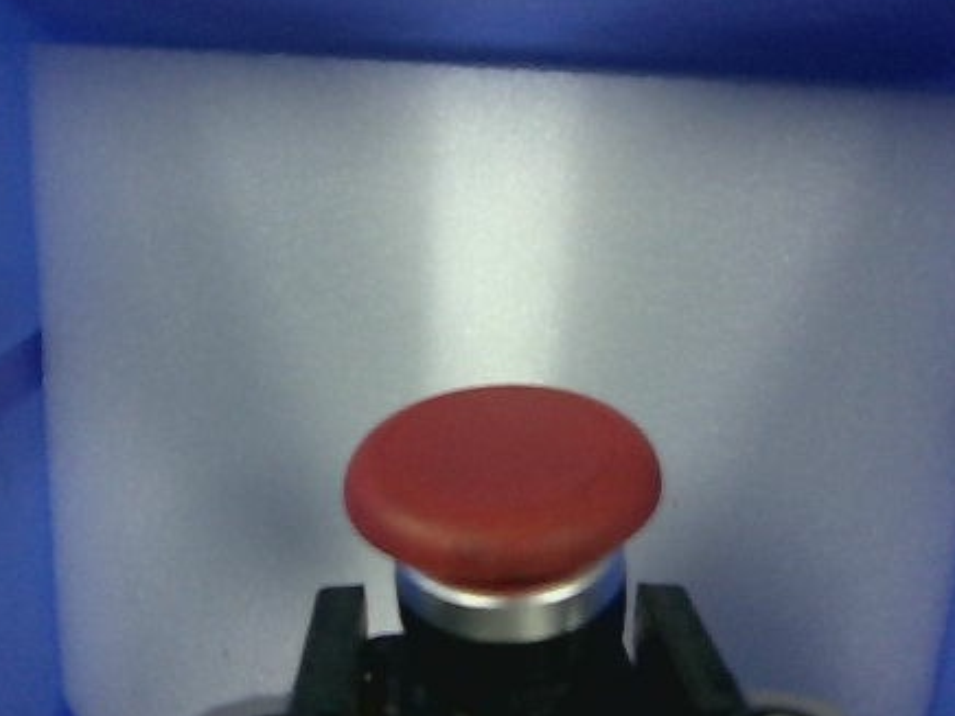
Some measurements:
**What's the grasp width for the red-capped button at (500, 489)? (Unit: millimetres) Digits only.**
40

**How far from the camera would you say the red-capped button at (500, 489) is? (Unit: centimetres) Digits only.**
12.4

